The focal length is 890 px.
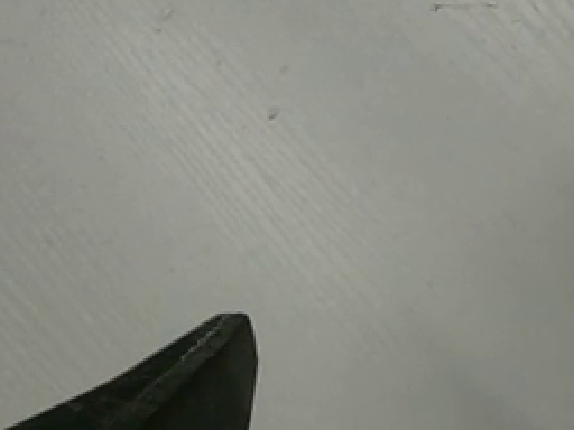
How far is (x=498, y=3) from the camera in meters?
0.286

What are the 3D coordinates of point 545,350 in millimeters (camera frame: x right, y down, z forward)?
(87, 46, 290)

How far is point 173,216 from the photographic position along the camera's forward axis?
329 mm

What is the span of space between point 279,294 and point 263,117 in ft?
0.205

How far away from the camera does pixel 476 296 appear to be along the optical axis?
11.65 inches

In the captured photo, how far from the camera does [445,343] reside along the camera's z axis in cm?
30.1

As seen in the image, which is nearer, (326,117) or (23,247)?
(326,117)

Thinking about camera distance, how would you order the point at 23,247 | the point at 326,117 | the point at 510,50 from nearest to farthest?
the point at 510,50 → the point at 326,117 → the point at 23,247

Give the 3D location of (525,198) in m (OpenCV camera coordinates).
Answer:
(0.080, -0.006, 0.288)

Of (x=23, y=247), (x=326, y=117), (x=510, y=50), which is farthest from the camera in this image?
(x=23, y=247)

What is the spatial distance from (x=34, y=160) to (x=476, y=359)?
178 mm

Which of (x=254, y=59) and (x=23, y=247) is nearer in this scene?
(x=254, y=59)

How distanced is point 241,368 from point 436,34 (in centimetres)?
18.0

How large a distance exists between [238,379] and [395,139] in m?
0.172

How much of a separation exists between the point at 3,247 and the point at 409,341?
0.517 feet

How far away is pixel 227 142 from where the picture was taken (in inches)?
12.62

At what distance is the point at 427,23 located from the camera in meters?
0.294

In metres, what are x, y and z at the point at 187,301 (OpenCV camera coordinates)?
(-0.035, 0.031, 0.330)

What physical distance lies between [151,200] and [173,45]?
0.056 m

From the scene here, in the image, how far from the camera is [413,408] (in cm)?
30.6

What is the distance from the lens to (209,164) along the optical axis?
12.73 inches

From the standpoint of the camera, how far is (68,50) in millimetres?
337
